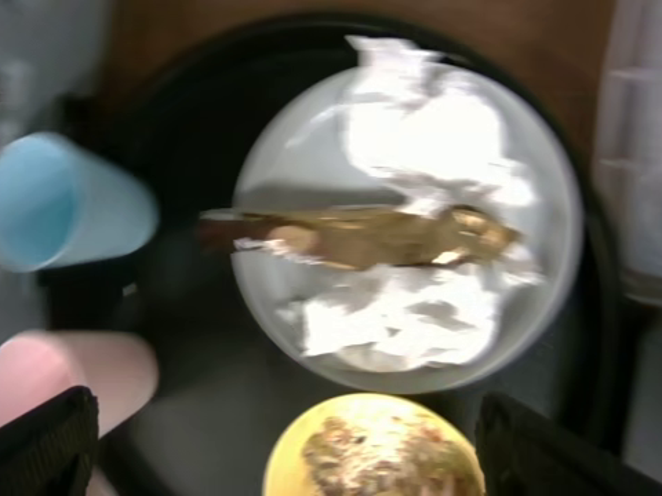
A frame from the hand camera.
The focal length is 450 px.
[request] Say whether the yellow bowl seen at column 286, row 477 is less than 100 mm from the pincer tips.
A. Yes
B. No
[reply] B
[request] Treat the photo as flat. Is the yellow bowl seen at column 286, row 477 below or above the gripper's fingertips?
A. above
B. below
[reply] B
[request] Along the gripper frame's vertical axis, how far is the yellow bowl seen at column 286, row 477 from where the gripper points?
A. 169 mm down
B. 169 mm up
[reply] A
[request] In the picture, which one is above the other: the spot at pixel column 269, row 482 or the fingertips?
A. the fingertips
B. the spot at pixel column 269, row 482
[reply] A
